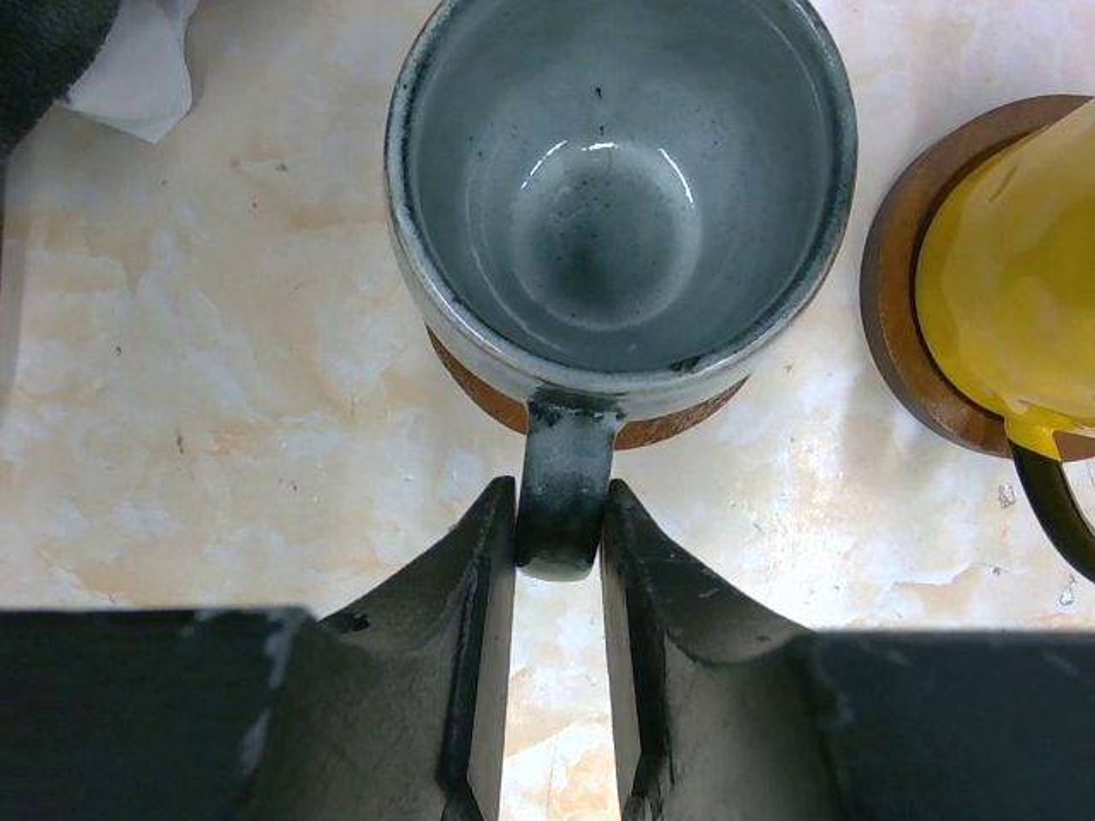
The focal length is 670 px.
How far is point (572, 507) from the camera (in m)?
0.128
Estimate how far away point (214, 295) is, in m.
0.206
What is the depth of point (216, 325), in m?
0.206
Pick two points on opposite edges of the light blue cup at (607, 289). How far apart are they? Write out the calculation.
Actual span ≈ 6.9 cm
Endpoints: (409, 289), (816, 289)
Apparent span = 816 − 409 = 407 px
